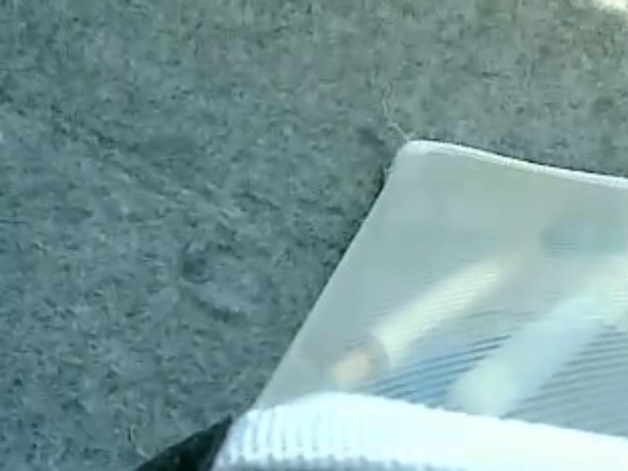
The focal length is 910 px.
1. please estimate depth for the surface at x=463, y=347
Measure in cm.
26.8 cm
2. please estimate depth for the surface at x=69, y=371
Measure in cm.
26.9 cm
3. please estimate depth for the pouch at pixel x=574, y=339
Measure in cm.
27.2 cm
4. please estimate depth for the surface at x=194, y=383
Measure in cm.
27.2 cm
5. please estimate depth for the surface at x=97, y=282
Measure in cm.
27.7 cm
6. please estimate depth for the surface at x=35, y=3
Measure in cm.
29.7 cm
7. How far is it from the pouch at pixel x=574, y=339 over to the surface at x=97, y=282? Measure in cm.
14.5 cm
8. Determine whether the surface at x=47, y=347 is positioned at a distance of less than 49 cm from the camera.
yes
